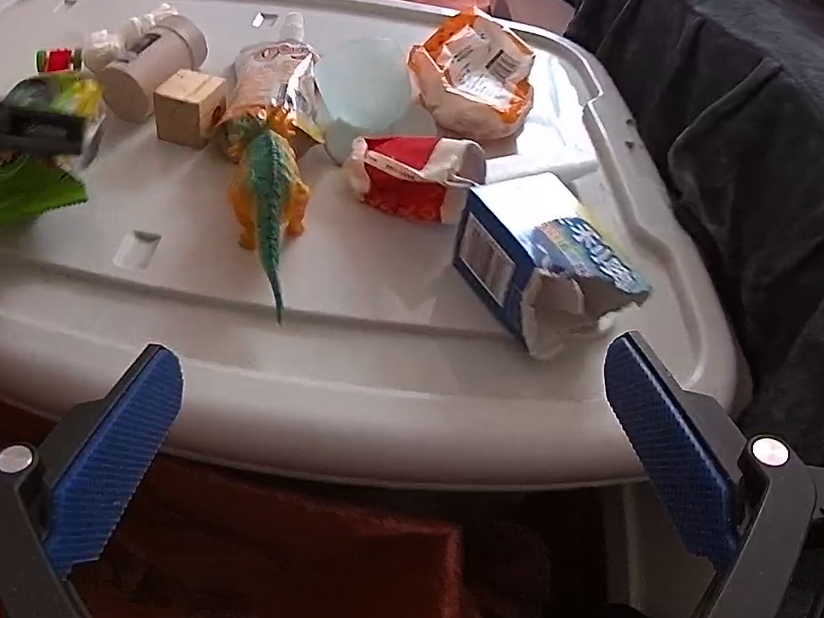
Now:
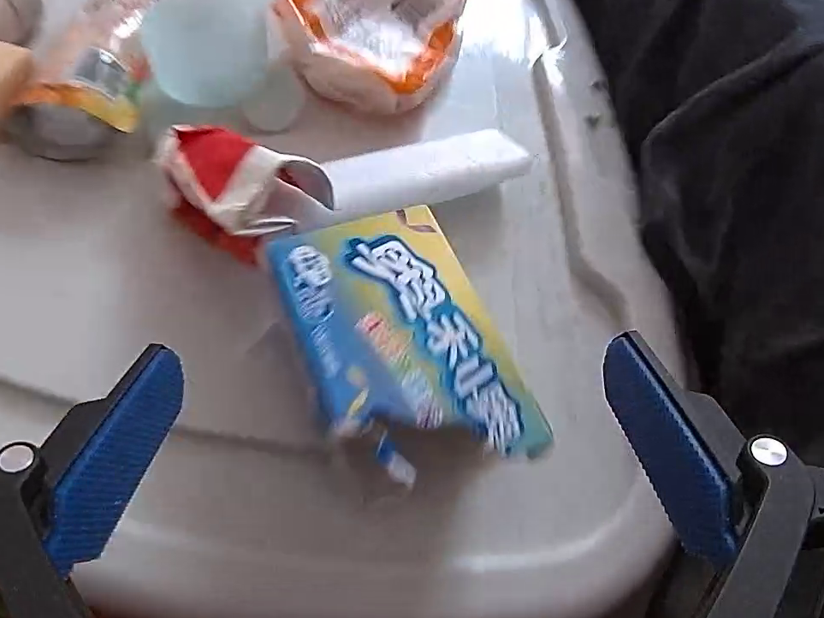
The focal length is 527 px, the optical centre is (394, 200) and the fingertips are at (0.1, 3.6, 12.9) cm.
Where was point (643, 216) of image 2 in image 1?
[673, 201]
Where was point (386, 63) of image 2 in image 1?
[495, 102]
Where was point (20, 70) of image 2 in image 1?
[219, 93]
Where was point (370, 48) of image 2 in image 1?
[482, 92]
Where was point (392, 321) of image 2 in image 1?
[552, 225]
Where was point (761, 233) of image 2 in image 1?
[755, 199]
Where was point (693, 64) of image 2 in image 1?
[697, 98]
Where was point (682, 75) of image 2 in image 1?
[690, 107]
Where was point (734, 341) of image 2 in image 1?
[747, 276]
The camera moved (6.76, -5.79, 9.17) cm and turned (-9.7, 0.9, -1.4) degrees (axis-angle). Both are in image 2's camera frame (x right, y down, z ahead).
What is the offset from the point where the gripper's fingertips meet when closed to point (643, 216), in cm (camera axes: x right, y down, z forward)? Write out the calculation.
Same point in image 1: (673, 201)
Lens distortion: significant, but it mostly cancels in the depth
With the camera's turn undone = (673, 201) rotated by (9.7, -0.9, 1.4) degrees = (667, 118)
Disparity in y = 118 − 216 = -98 px
Pixels from centre = 118 − 200 = -82 px
Depth = (focal length × move down − pixels from centre × move ahead) / disparity = (527 × (-5.79) − (-82) × 9.17) / (-98) = (-3051.33 − (-751.94)) / (-98) = -2299.39 / (-98) = 23.5 cm
Right of the camera ≈ 12.1 cm
Down from the camera ≈ 0.7 cm
From the fingertips = (right, down, depth) − fingertips = (12.1, 0.7, 23.5) − (0.1, 3.6, 12.9) = (12.0, -2.9, 10.6) cm
Would the fingertips close on that exact spot? no
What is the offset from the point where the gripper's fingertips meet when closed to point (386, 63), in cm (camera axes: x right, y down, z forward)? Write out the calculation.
Same point in image 1: (495, 102)
Lens distortion: small
With the camera's turn undone = (495, 102) rotated by (9.7, -0.9, 1.4) degrees = (495, 9)
Disparity in x = 495 − 386 = 109 px
Pixels from centre = 495 − 394 = 101 px
Depth = (focal length × move right − pixels from centre × move ahead) / disparity = (527 × 6.76 − 101 × 9.17) / 109 = (3562.52 − 926.17) / 109 = 2636.35 / 109 = 24.2 cm
Right of the camera = (x − centre x) × depth / focal length = (386 − 394) × 24.2 / 527 = -0.4 cm
Down from the camera = (y − centre y) × depth / focal length = (63 − 200) × 24.2 / 527 = -6.3 cm
From the fingertips = (right, down, depth) − fingertips = (-0.4, -6.3, 24.2) − (0.1, 3.6, 12.9) = (-0.5, -9.9, 11.3) cm
Would the fingertips close on that exact spot? no
